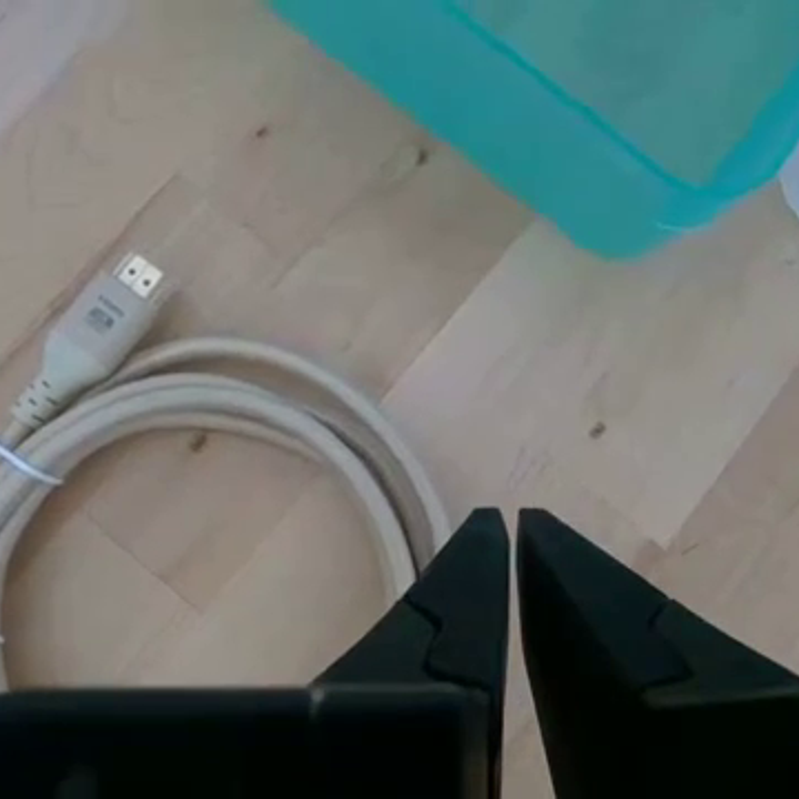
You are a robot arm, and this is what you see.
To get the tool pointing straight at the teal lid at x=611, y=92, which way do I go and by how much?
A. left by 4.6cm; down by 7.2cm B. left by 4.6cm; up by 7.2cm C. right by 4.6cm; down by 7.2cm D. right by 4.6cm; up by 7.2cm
D
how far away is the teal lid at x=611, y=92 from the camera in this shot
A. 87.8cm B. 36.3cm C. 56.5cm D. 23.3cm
D
